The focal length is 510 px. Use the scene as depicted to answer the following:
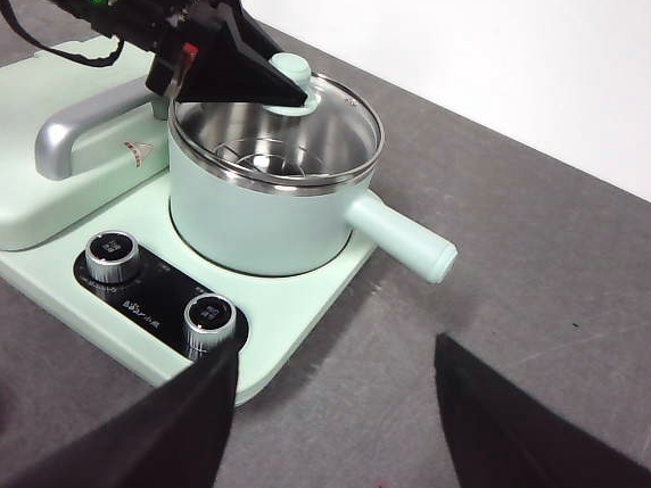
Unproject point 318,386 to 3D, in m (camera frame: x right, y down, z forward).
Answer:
(-0.006, 0.109, 0.396)

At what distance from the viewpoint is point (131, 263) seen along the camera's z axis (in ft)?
1.153

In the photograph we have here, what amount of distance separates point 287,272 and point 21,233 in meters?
0.181

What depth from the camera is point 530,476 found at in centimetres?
7.4

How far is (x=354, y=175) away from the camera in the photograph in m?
0.349

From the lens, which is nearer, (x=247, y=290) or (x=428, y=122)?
(x=247, y=290)

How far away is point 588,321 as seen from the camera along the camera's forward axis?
0.501 metres

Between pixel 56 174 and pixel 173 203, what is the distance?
8.0 cm

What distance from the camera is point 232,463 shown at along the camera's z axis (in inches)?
13.61

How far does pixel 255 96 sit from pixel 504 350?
11.99 inches

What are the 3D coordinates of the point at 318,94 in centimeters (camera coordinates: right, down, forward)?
(-0.6, -11.9, 40.7)

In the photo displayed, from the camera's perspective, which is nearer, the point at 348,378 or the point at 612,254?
the point at 348,378

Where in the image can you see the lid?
(304,131)

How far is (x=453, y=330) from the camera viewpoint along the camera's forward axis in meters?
0.460

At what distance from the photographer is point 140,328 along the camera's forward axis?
13.24 inches

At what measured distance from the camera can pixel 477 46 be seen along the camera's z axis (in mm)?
685

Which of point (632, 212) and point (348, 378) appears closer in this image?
point (348, 378)

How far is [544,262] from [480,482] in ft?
1.644
